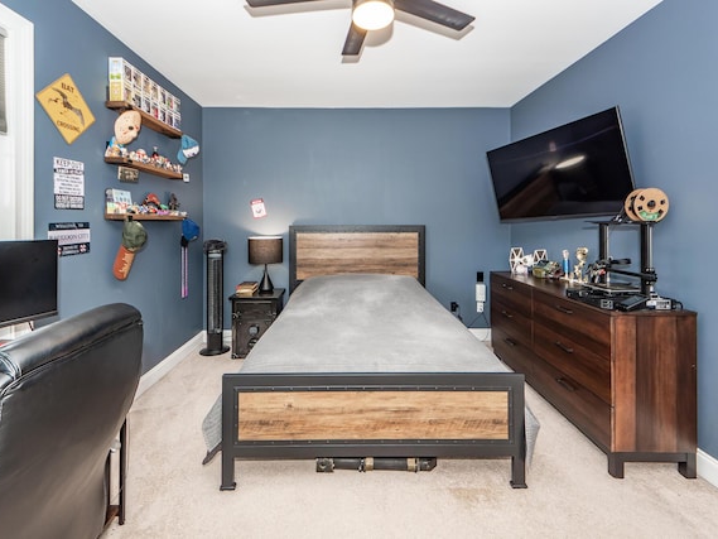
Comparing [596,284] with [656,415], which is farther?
[596,284]

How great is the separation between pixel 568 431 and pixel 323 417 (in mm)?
1692

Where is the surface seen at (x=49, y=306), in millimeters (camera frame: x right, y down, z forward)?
(-1425, 169, 1792)

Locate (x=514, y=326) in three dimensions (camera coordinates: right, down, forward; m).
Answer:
(1.29, 0.47, 3.40)

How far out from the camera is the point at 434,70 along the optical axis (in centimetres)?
340

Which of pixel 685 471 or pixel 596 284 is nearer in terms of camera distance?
pixel 685 471

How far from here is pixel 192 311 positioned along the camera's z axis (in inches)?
165

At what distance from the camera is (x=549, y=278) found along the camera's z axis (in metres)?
3.38

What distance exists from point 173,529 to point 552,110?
13.4 feet

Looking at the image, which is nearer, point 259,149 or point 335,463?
point 335,463

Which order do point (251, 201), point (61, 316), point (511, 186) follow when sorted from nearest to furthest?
point (61, 316), point (511, 186), point (251, 201)

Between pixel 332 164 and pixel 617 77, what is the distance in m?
2.60

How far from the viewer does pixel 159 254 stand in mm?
3429

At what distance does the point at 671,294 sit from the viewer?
2.37 metres

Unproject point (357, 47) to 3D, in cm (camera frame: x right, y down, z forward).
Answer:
(-1, -135, 243)

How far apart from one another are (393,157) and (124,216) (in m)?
2.76

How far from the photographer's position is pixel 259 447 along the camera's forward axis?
6.23 ft

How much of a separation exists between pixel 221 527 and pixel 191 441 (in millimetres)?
824

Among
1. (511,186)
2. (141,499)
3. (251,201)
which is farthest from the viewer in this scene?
(251,201)

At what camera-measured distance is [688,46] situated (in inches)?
89.0

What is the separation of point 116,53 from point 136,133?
2.09 feet

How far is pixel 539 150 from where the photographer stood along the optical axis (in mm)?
3230

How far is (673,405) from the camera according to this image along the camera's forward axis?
211 cm
